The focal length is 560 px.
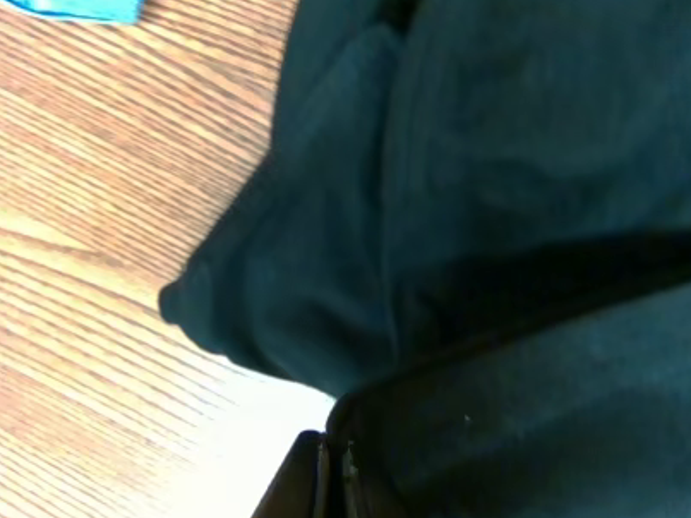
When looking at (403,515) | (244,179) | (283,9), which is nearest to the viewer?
(403,515)

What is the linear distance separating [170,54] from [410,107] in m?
0.093

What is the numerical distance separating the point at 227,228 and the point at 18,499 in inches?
8.41

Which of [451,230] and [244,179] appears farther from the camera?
[244,179]

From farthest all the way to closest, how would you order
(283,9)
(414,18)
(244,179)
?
(244,179) > (283,9) > (414,18)

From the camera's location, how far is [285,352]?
20.0 cm

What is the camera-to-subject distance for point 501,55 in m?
0.163

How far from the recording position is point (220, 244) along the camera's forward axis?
0.653ft

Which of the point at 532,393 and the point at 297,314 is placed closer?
the point at 532,393

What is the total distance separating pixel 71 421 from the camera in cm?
26.8

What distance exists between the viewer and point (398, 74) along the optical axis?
6.64 inches

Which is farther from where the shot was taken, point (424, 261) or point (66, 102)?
point (66, 102)

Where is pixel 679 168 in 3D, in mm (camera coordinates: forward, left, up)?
(163, -98, 26)

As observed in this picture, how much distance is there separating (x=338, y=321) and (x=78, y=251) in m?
0.123

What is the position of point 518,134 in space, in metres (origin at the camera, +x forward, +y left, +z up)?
(0.167, -0.052, 0.037)

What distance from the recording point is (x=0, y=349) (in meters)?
0.265

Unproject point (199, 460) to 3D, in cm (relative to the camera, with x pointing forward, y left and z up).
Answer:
(25.6, 6.8, -9.4)

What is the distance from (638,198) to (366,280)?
87 mm

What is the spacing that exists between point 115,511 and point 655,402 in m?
0.253

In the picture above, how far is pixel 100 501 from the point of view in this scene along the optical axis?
28.0cm

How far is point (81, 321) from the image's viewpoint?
0.248 meters

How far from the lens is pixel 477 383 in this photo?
169 mm

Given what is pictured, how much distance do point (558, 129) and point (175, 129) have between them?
13.5 centimetres
